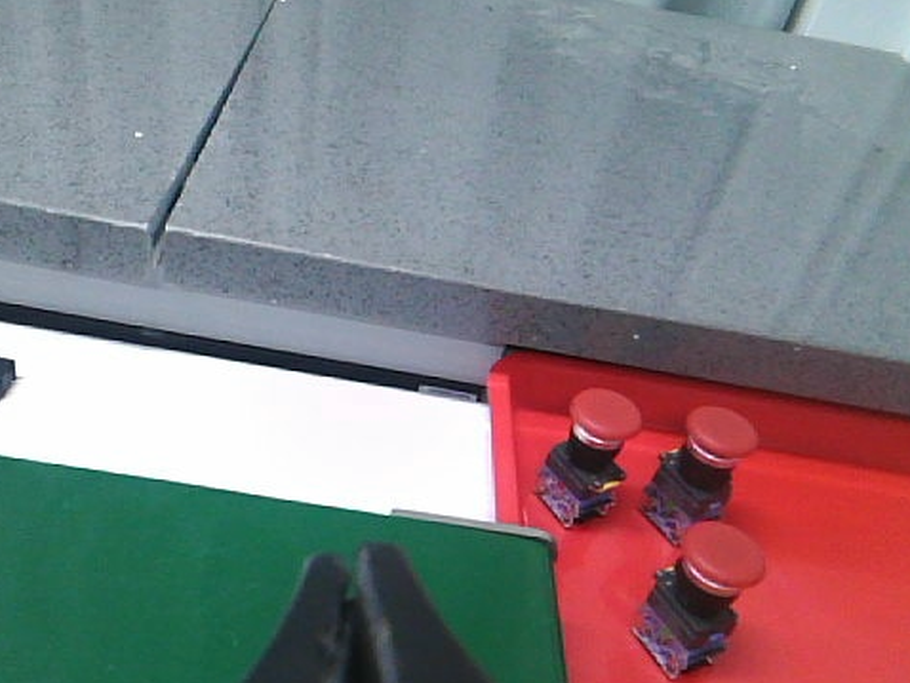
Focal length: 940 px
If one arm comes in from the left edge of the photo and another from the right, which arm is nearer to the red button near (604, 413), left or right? Right.
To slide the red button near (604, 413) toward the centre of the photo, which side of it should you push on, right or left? Right.
